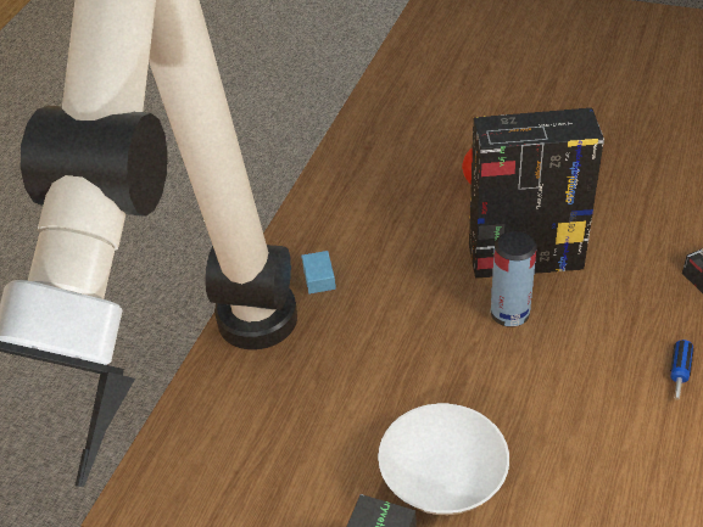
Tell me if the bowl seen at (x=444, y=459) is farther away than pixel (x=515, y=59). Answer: no
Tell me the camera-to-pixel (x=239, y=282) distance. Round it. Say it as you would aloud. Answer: one hundred twenty-six centimetres
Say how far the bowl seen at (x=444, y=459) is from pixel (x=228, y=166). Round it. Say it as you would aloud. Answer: forty-three centimetres
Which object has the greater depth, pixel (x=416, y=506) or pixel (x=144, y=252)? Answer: pixel (x=144, y=252)
